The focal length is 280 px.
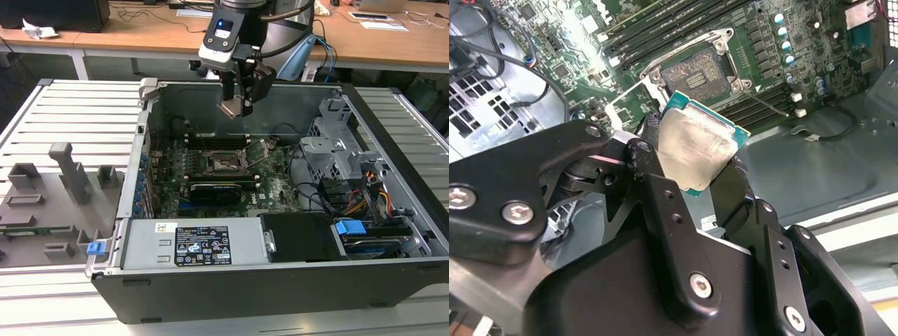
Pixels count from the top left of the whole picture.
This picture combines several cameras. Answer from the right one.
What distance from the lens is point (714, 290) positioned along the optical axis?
6.3cm

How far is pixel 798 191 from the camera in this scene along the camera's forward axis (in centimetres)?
24.3

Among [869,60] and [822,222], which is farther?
[869,60]

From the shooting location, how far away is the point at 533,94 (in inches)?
12.51

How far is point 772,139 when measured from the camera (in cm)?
31.6

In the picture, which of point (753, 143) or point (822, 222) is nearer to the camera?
point (822, 222)

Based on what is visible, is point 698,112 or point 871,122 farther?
point 871,122

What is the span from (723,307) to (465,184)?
0.214ft

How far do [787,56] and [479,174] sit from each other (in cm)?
28.2

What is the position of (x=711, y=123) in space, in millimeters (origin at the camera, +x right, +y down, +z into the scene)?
(19, -21, 137)

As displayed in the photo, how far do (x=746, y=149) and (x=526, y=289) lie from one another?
0.968 feet

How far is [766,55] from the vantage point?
0.890 ft

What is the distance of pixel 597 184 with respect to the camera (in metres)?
0.11

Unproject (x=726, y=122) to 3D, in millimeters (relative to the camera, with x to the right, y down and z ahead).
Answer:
(27, -22, 139)

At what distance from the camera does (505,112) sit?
310 millimetres

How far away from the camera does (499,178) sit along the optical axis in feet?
0.21

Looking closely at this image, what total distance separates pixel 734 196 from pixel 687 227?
0.06 meters
